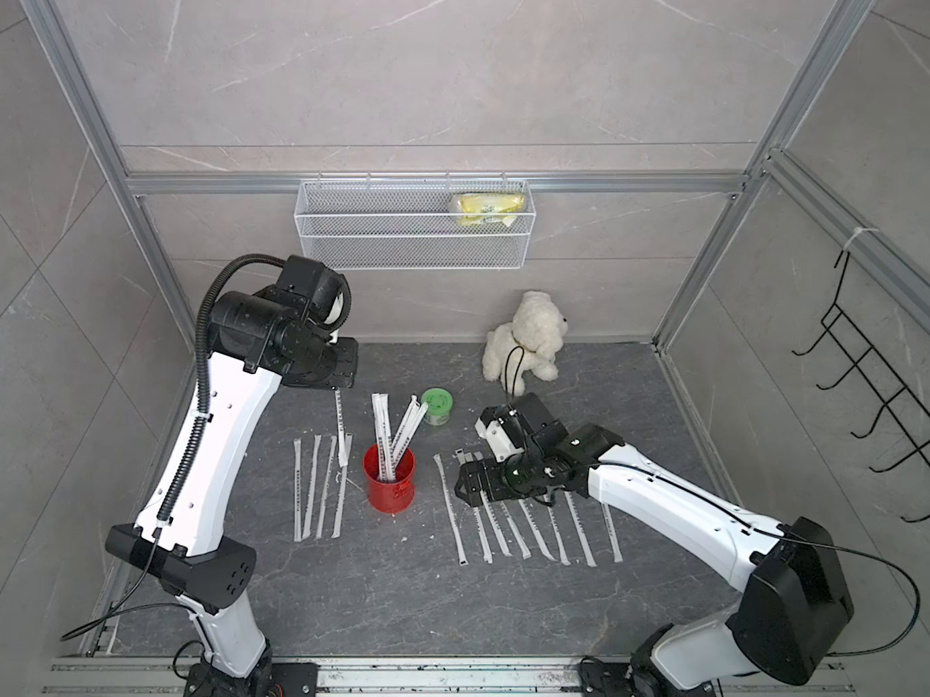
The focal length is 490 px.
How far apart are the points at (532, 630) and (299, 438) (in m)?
0.58
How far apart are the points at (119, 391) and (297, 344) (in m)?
0.66
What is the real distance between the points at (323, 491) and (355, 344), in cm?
44.7
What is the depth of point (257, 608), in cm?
83.4
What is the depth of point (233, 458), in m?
0.46
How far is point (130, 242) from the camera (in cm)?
99.6
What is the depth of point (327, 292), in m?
0.54
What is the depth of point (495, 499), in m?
0.72
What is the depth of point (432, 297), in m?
1.17
